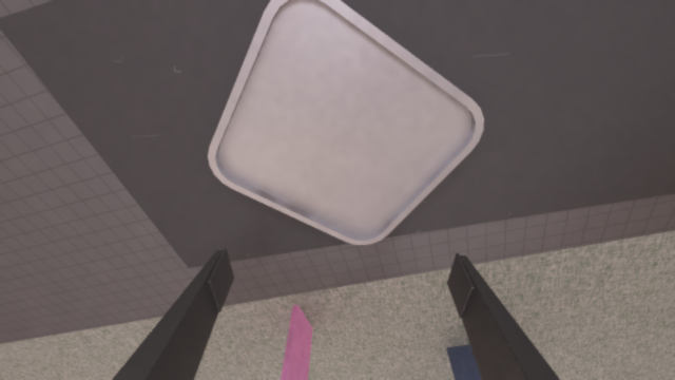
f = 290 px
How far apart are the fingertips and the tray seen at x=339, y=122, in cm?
About 14.0 centimetres from the tray seen at x=339, y=122.
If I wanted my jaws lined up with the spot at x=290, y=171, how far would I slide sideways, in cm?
Estimate: 4.7 centimetres to the left.
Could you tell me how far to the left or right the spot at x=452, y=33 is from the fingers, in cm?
Roughly 7.5 centimetres to the right.
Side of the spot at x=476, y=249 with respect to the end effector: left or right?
Going by the photo, right.
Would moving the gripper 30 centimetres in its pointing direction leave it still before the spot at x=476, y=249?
no
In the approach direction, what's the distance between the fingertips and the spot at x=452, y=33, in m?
I'd say 0.139 metres.
